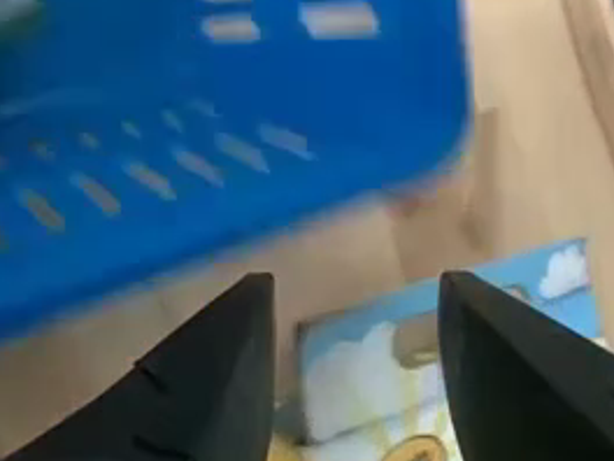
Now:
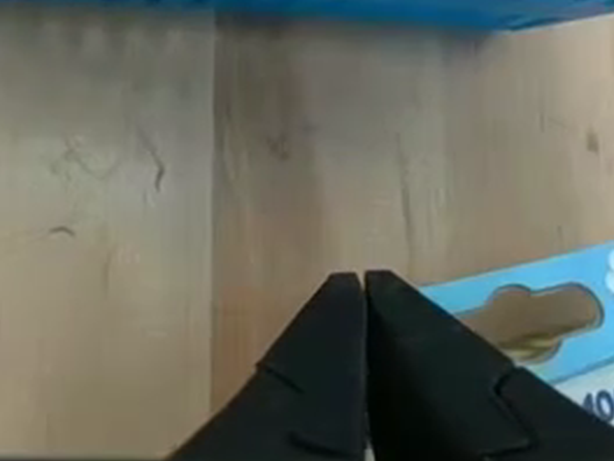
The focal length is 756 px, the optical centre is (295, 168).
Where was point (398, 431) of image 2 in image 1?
on the gripper
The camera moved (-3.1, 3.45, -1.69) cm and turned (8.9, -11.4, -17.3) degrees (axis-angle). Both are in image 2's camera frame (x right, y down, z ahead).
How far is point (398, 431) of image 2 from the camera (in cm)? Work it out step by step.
Same point in image 1: it moves with the camera, so can't triangulate
Depth by eye: about 8.2 cm
